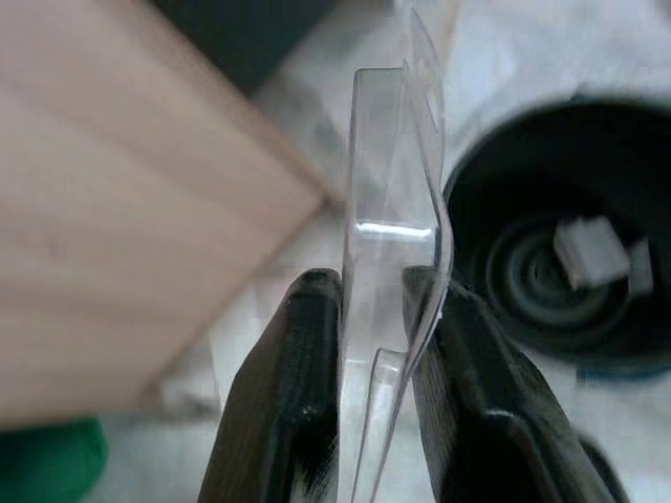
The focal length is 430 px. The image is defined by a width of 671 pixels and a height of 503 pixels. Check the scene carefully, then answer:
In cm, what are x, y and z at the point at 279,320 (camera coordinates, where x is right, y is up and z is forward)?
(-1.0, -1.2, 7.3)

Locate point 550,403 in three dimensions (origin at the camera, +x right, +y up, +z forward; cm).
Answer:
(3.1, -2.2, 6.2)

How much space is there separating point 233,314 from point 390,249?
0.746m

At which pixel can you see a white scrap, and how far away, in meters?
[592,249], 0.646 meters

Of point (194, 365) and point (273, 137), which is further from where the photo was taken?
point (194, 365)

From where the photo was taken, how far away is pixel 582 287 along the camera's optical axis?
2.117ft

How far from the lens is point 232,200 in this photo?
55.0 cm

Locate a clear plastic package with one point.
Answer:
[394,226]

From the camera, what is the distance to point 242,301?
0.780 m

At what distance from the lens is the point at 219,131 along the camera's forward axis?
46.4cm

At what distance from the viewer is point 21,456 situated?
819 mm

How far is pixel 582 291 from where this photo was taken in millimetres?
644

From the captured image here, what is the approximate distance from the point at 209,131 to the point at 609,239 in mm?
589

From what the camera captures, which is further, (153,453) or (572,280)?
(153,453)

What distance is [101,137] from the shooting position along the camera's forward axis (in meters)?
0.392

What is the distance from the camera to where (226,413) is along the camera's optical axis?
6.3 centimetres

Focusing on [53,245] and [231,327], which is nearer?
[53,245]

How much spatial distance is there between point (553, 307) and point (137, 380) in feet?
2.341

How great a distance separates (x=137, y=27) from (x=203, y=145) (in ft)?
0.448
